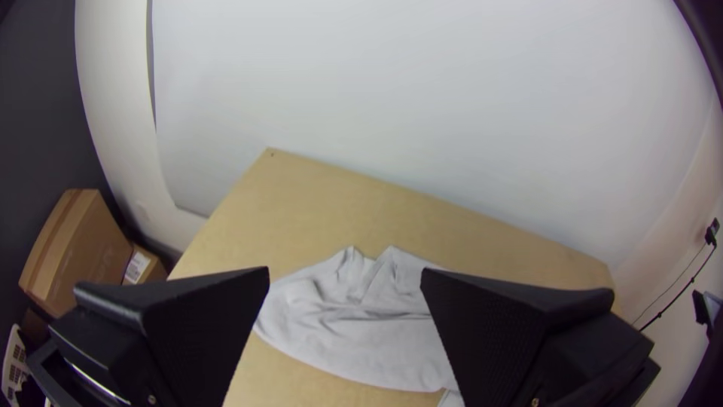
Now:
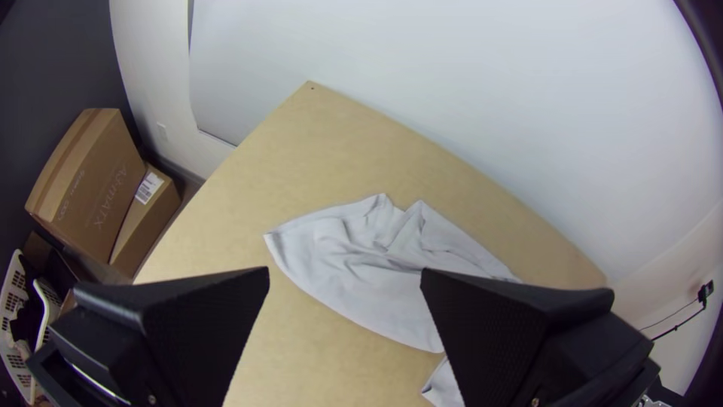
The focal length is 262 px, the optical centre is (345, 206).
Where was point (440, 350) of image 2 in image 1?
[437, 387]
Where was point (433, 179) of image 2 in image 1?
[402, 222]
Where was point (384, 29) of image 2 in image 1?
[328, 84]
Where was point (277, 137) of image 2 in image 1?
[242, 208]
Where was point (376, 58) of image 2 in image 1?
[327, 114]
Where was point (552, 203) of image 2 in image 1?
[533, 214]
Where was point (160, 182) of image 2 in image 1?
[147, 261]
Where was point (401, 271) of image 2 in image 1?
[380, 320]
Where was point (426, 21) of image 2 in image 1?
[366, 67]
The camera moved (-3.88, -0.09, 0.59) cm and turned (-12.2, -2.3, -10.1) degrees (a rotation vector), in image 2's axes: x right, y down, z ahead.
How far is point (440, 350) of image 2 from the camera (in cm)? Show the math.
Match in image 1: (437, 387)
Lens distortion: too large to triangulate
Estimated depth ≈ 31.4 cm
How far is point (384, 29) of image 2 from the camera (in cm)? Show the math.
Match in image 1: (328, 84)
Lens distortion: too large to triangulate
Estimated depth ≈ 41.6 cm
